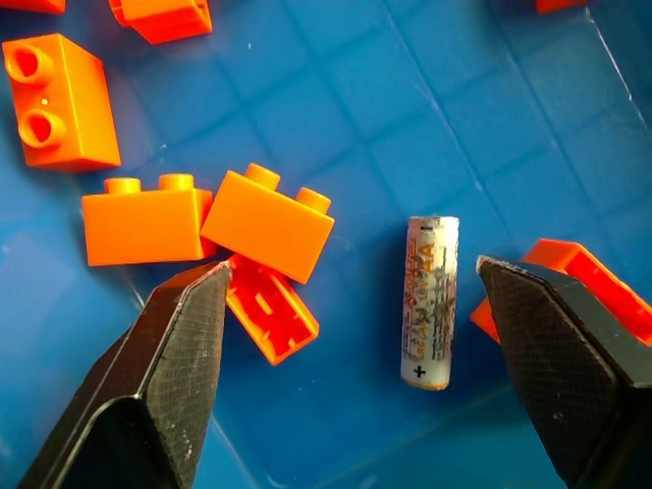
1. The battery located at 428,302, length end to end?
0.047 m
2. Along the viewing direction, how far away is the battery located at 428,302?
0.108 m
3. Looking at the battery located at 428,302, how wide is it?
0.013 m
